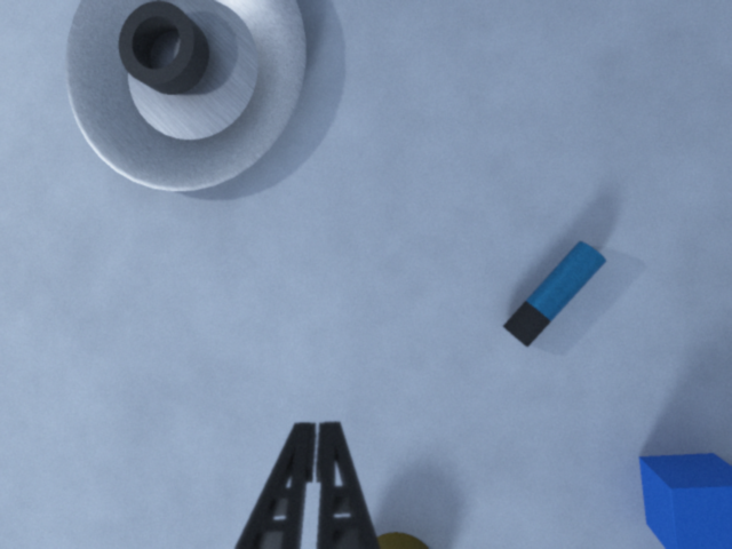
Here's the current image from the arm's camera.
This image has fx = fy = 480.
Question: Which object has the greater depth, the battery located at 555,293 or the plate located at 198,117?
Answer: The plate, it's more distant.

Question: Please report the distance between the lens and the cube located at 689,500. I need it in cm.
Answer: 23.8 centimeters.

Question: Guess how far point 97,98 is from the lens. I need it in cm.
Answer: Roughly 31.3 centimeters.

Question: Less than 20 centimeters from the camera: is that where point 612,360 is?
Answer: No.

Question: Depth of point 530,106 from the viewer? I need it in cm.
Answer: 28.2 centimeters, roughly.

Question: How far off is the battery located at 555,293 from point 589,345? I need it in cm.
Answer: About 4.3 centimeters.

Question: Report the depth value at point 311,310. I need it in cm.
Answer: 30.7 centimeters or so.

